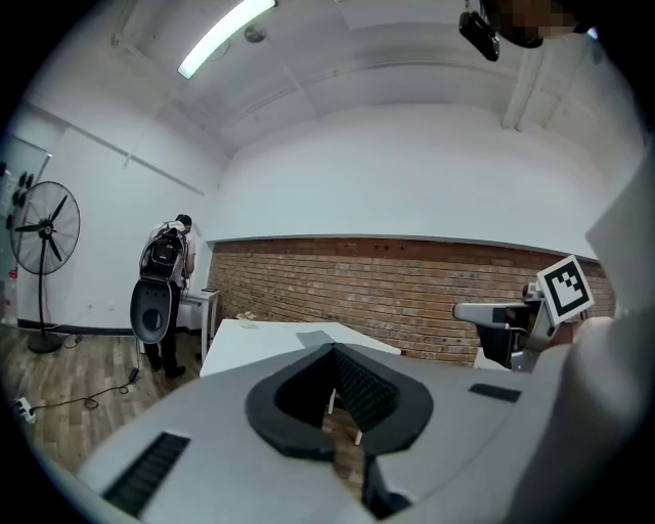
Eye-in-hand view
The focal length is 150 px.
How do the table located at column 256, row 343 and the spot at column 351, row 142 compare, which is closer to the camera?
table located at column 256, row 343
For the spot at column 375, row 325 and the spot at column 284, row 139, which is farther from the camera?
spot at column 284, row 139
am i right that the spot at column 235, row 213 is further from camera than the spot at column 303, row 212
Yes
